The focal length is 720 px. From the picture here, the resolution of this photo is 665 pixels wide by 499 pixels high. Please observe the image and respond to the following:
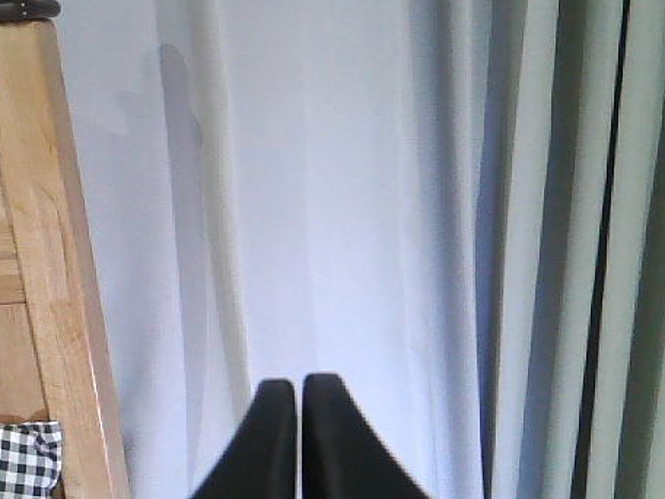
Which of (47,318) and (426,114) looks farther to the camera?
(426,114)

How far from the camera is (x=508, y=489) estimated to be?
1.114 meters

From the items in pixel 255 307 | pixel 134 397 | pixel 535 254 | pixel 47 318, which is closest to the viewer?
pixel 47 318

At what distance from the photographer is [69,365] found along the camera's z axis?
2.612ft

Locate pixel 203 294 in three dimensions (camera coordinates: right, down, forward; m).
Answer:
(-0.165, 0.057, 0.918)

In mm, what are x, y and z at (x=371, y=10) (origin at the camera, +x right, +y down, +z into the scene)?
(44, -270, 822)

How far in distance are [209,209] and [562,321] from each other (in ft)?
1.744

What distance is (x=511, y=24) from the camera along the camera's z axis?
0.926 m

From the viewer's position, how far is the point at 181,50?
83.0 cm

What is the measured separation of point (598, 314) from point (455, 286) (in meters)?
0.212

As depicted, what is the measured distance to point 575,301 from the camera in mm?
1030

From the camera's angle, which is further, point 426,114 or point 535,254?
point 535,254

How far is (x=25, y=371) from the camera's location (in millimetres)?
809

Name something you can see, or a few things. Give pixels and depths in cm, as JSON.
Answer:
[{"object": "bedpost", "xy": [41, 263], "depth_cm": 75.7}]

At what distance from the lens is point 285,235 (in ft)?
2.863

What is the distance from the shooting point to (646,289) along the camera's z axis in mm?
1090

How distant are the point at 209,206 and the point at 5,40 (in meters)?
0.287

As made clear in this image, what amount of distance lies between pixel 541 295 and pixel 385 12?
0.480m
